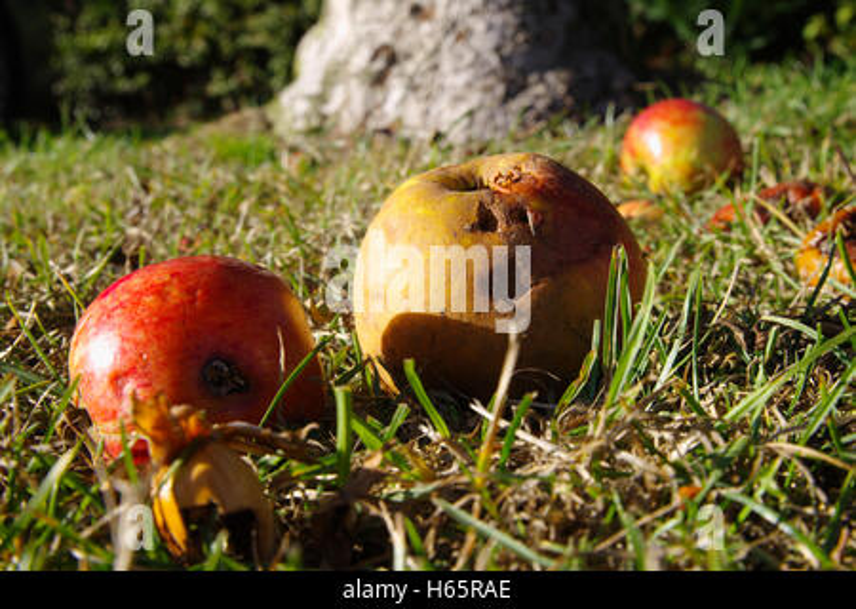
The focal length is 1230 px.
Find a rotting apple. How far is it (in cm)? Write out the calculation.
Location: (484, 261)
Edge pixels: (358, 318), (624, 223)
Size in pixels = √((624 − 358)² + (318 − 223)²) = 282 px
Physical size ≈ 7.5 cm
Distance = focal length × physical size ÷ size in pixels = 1230 × 7.5 ÷ 282 = 32.7 cm
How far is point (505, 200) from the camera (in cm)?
32.6
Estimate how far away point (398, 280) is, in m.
0.328
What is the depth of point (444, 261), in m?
0.320
